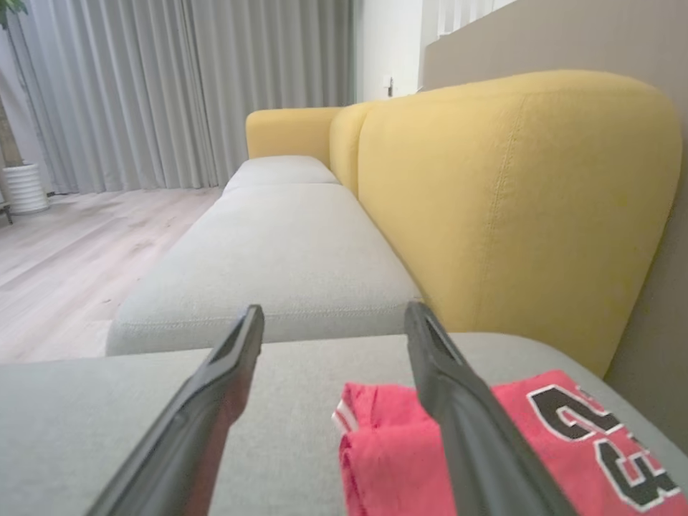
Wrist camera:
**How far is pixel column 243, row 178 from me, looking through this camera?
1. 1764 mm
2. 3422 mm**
1. 1764 mm

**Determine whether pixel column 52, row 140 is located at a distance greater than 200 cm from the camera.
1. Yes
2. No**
1. Yes

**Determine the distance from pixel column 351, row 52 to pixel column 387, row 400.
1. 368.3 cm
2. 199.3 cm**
1. 368.3 cm

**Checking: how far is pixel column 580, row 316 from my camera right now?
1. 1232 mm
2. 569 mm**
2. 569 mm

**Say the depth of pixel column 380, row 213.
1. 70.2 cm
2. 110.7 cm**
2. 110.7 cm

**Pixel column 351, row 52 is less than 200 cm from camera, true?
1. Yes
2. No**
2. No

